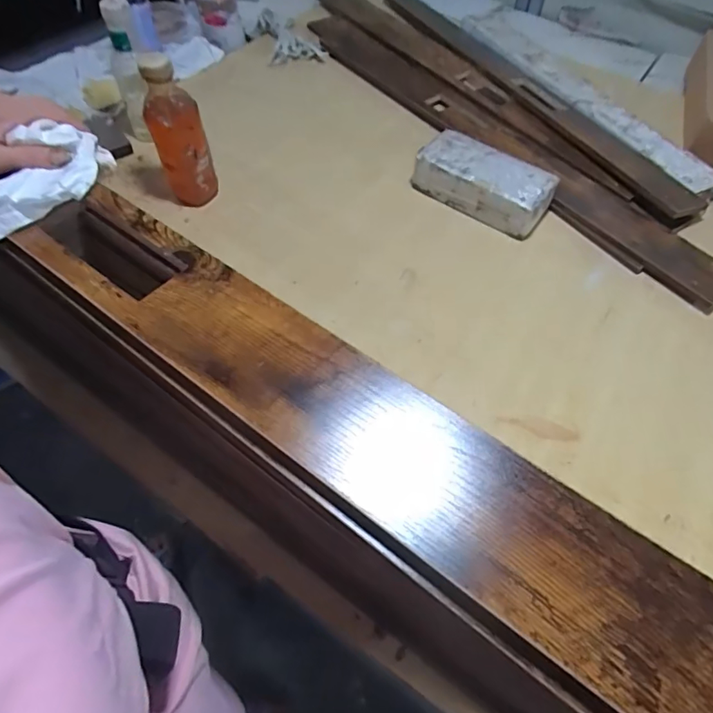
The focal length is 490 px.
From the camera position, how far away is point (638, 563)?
268 mm

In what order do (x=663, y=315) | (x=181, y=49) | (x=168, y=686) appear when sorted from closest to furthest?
(x=168, y=686) < (x=663, y=315) < (x=181, y=49)

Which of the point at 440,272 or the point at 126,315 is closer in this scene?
the point at 126,315

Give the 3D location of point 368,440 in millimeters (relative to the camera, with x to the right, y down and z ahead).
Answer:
(8, 50, 304)

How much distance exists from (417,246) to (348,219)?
134mm

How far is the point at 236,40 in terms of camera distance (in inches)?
39.91

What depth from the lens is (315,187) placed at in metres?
0.790

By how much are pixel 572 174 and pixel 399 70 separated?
0.452 metres

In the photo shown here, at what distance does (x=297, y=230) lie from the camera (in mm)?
768

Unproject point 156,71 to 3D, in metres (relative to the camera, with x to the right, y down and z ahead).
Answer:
(-0.248, -0.357, 0.604)

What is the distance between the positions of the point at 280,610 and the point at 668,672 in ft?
3.482

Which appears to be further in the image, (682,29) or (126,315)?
(682,29)

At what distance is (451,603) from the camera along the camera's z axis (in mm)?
268

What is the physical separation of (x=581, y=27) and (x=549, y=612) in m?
1.355

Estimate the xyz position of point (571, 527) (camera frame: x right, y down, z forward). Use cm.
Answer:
(12.1, 9.5, 27.8)

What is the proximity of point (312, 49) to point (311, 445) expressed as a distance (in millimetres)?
995

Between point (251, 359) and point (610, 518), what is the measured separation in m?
0.239

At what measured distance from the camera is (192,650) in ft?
1.338

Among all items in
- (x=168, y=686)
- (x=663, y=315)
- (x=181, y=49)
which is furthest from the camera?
(x=181, y=49)

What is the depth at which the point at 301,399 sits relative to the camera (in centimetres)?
31.9

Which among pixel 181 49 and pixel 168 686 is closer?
pixel 168 686

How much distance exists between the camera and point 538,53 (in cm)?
92.7

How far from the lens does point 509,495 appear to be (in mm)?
288
